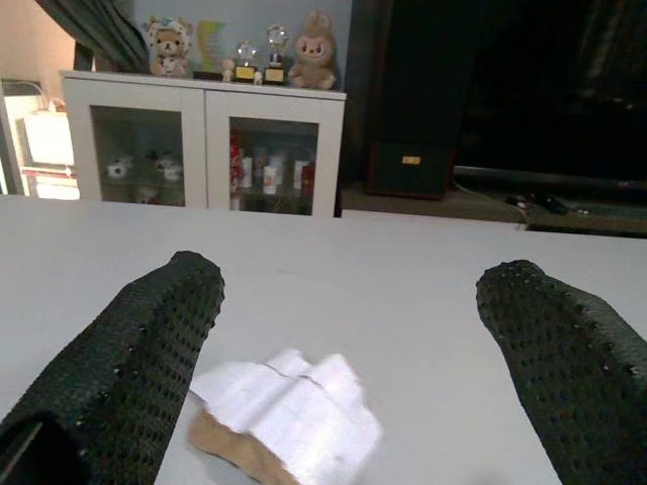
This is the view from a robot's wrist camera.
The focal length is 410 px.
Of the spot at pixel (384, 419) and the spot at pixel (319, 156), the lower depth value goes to the spot at pixel (384, 419).
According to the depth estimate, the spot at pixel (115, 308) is 7.2 cm from the camera.
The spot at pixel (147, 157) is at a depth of 105.8 cm.
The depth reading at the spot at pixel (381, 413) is 28.6 cm.
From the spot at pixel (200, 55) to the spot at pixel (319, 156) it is 49.4 cm.
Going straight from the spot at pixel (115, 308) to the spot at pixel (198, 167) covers 104.1 cm.
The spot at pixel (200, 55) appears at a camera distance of 118.8 cm.
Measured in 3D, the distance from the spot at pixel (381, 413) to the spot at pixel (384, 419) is 0.6 cm.
